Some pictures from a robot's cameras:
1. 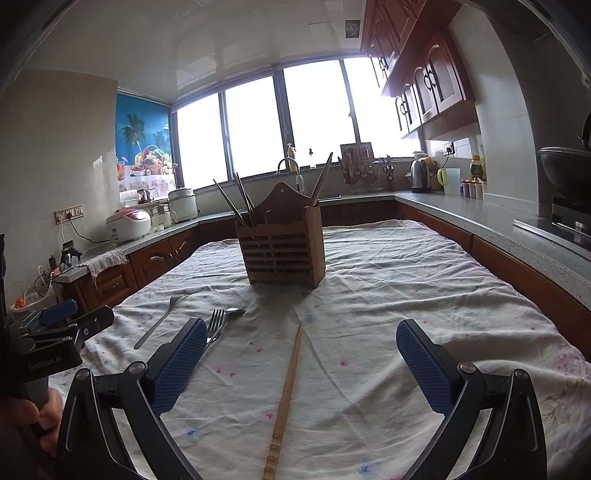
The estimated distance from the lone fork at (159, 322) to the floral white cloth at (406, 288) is 0.42 m.
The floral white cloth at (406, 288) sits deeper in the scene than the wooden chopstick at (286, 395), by 0.15 m.
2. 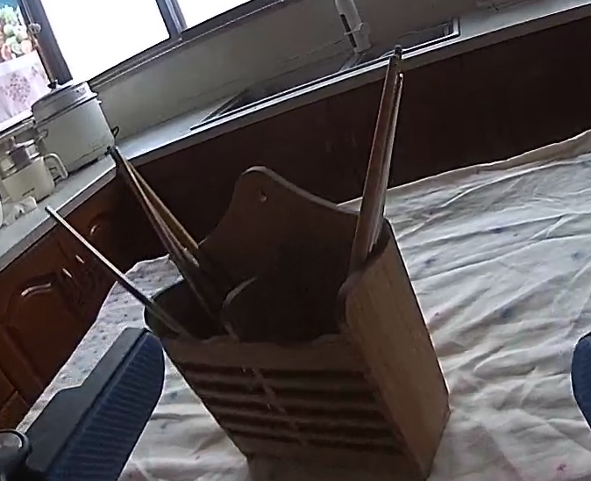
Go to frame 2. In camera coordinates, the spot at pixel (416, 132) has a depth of 1.32 m.
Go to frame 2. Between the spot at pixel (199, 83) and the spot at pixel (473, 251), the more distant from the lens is the spot at pixel (199, 83).
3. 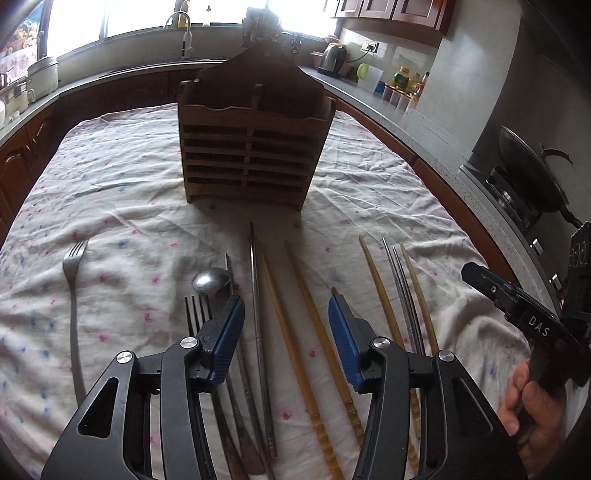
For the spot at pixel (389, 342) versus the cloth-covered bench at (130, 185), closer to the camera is the spot at pixel (389, 342).
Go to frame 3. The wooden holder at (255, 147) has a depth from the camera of 0.21 m.
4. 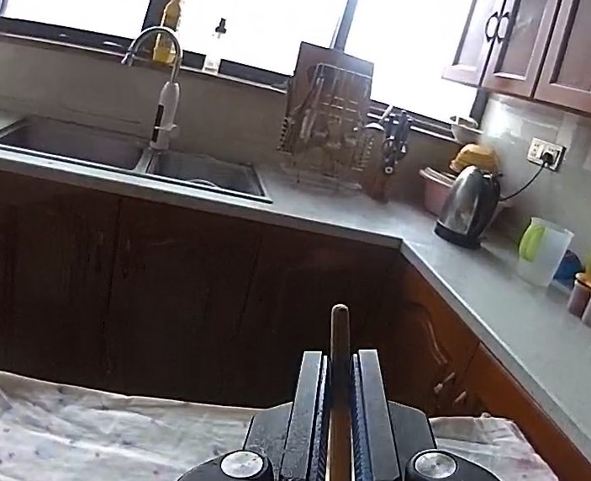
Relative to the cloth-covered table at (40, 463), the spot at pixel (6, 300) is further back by 0.79 m.
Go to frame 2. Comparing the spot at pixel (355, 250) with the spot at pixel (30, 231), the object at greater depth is the spot at pixel (30, 231).
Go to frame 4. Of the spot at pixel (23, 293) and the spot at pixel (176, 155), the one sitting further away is the spot at pixel (176, 155).
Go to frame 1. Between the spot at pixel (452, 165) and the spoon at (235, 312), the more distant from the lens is the spot at pixel (452, 165).
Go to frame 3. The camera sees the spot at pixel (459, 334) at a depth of 0.20 m.
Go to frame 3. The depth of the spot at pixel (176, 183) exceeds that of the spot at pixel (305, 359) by 0.10 m.
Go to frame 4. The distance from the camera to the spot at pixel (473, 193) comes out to 1.42 m.
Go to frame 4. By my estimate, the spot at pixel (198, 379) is 1.42 m from the camera.
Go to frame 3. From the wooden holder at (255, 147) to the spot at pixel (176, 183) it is 0.12 m.
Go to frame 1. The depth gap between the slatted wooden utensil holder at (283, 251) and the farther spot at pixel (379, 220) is 1.00 m.
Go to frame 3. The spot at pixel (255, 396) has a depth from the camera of 0.14 m.
